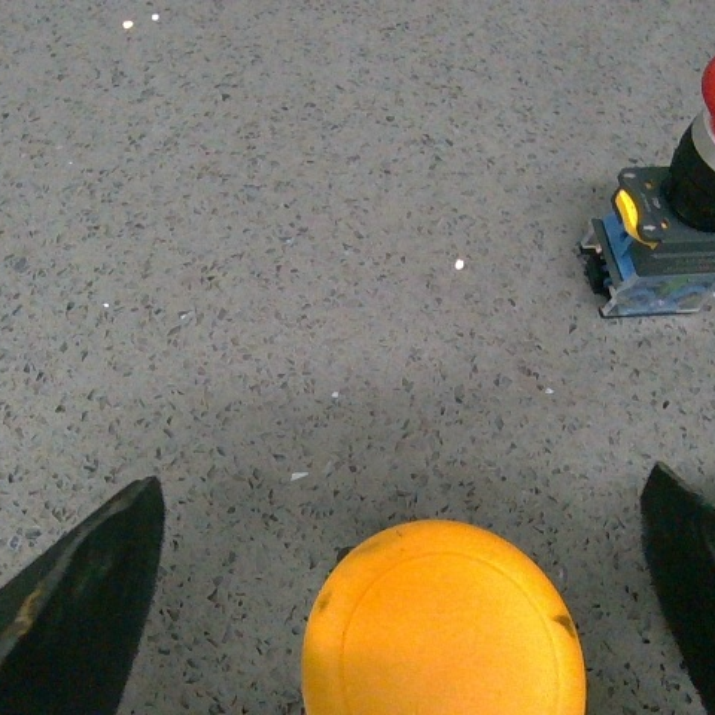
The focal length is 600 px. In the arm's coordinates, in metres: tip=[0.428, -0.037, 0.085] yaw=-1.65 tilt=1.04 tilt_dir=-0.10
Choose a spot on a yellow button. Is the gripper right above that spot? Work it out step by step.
Yellow button: pixel (443, 623)
Going straight down, the gripper lands at: (365, 551)
Gap right in the picture ≈ 0.004 m
Gap up in the picture ≈ -0.025 m
Picture right, in the arm's axes = (cos(yaw), sin(yaw)) = (cos(-1.65), sin(-1.65)) = (-0.079, -0.997)
Picture up, in the arm's axes = (-sin(yaw), cos(yaw)) = (0.997, -0.079)
Move = gap right × picture right + gap up × picture up = 0.004 × (-0.079, -0.997) + (-0.025) × (0.997, -0.079) = (-0.025, -0.002) m
New position = tip + move = (0.428, -0.037) + (-0.025, -0.002) = (0.403, -0.039) m
Distance to move = √((-0.025)² + (-0.002)²) = 0.025 m
Lined up (within 0.02 m)? 0.025 ≥ 0.02, so no
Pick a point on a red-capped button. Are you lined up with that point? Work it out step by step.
Red-capped button: pixel (711, 179)
Going straight down, the gripper lands at: (365, 551)
Gap right in the picture ≈ 0.080 m
Gap up in the picture ≈ 0.077 m
Picture right, in the arm's axes = (cos(yaw), sin(yaw)) = (cos(-1.65), sin(-1.65)) = (-0.079, -0.997)
Picture up, in the arm's axes = (-sin(yaw), cos(yaw)) = (0.997, -0.079)
Move = gap right × picture right + gap up × picture up = 0.080 × (-0.079, -0.997) + 0.077 × (0.997, -0.079) = (0.070, -0.086) m
New position = tip + move = (0.428, -0.037) + (0.070, -0.086) = (0.498, -0.123) m
Distance to move = √(0.070² + (-0.086)²) = 0.111 m
Lined up (within 0.02 m)? 0.111 ≥ 0.02, so no
